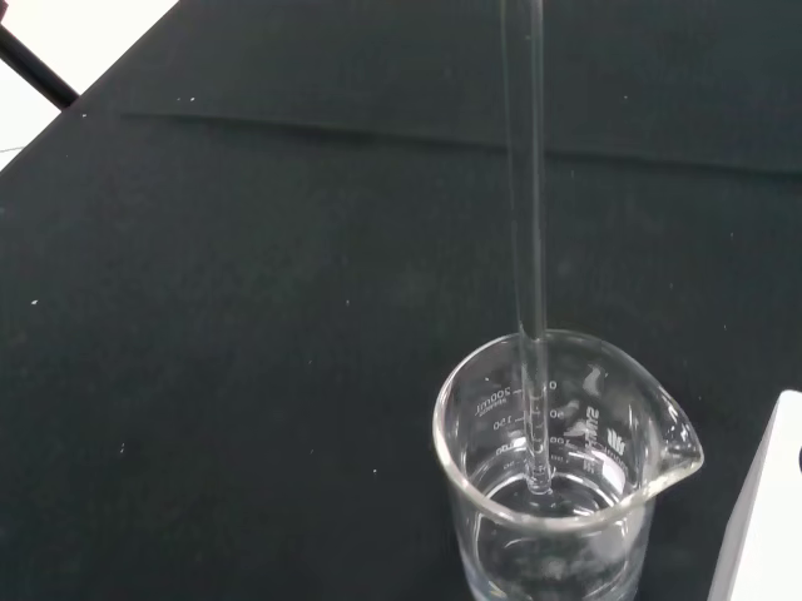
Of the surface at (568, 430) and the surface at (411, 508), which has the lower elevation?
the surface at (411, 508)
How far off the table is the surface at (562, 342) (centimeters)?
9.4 cm
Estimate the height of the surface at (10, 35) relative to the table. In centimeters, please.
5.2 cm
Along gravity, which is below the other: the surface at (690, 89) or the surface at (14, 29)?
the surface at (690, 89)
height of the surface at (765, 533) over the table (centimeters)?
8.6 cm
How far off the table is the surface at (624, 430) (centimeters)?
6.9 cm
